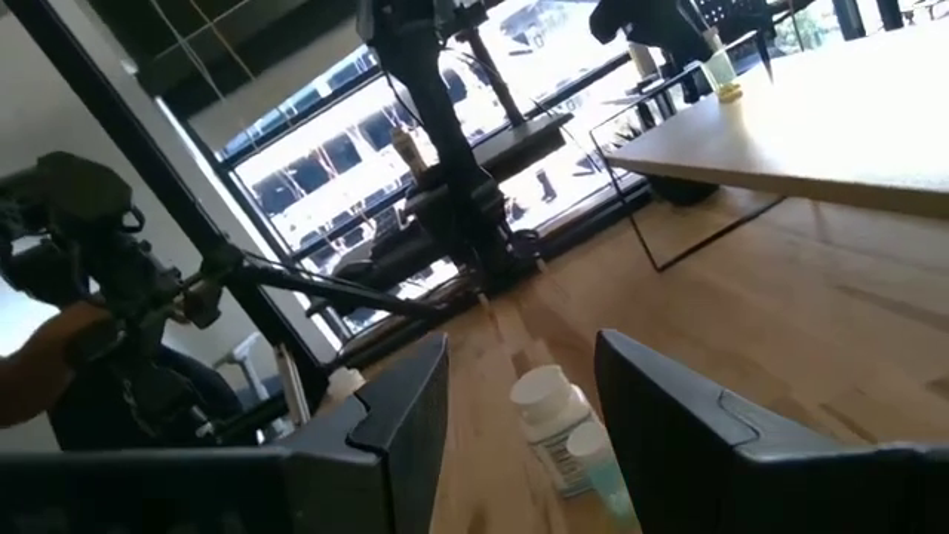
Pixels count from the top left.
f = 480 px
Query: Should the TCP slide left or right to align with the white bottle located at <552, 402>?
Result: Right
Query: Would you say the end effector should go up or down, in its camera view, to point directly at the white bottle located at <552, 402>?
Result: Down
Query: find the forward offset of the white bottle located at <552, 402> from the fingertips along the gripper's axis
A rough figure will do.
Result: About 17 cm
